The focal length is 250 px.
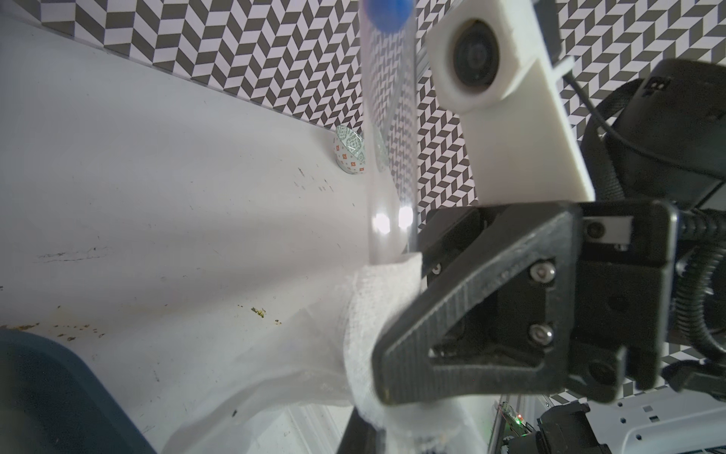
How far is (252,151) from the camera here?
0.411 metres

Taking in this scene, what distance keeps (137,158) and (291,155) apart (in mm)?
236

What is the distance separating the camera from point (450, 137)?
27.55 inches

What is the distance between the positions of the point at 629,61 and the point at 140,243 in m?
0.830

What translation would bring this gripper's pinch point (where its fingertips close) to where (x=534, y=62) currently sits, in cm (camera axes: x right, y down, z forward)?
(5.8, -11.4, 0.1)

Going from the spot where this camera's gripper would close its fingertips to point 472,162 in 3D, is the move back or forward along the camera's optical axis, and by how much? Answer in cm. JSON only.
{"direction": "forward", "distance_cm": 3.6}

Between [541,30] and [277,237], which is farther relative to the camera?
[277,237]

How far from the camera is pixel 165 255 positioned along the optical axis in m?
0.243

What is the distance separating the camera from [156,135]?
31.3 cm

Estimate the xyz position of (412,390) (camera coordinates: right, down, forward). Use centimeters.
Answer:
(0.9, 3.9, 7.1)

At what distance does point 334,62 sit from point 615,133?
1.850 ft

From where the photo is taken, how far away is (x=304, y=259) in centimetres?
35.9

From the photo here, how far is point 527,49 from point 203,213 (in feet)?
1.083

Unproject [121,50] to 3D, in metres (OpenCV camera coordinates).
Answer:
(-0.352, -0.241, 0.344)

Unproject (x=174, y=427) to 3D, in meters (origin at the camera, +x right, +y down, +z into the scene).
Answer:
(-0.152, 0.128, 0.185)

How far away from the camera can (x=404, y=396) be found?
7.0 cm

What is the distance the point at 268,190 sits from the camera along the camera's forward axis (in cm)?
38.7

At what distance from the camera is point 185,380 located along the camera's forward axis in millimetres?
203

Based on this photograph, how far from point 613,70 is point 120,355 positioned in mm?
842

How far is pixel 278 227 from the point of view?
0.359 meters

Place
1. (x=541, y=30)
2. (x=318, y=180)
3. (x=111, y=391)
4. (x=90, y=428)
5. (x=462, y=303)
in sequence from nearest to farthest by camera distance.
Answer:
(x=462, y=303) → (x=541, y=30) → (x=90, y=428) → (x=111, y=391) → (x=318, y=180)

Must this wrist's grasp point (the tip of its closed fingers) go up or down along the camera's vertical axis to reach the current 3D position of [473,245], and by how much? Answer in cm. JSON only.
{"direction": "up", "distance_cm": 4.9}

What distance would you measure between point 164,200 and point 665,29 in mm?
851

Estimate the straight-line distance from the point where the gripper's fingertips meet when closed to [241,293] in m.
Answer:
0.232

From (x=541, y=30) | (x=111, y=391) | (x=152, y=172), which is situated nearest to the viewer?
(x=541, y=30)

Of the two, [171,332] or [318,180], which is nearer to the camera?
[171,332]

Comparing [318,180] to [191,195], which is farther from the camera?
[318,180]
